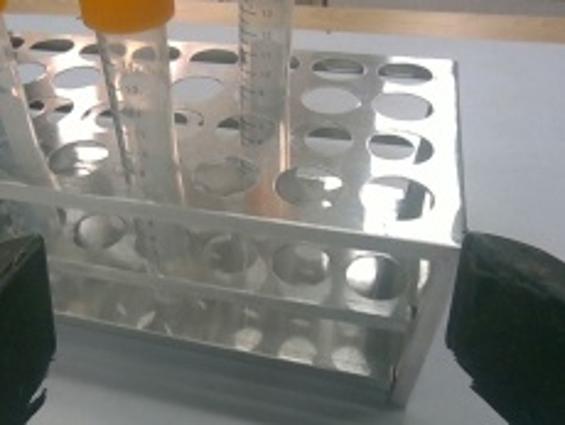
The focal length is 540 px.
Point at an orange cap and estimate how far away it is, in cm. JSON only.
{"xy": [124, 1], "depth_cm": 11.1}
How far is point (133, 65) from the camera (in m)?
0.126
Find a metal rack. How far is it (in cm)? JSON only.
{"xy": [320, 219], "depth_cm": 13.6}
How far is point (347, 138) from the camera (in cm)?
16.4
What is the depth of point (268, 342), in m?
0.179
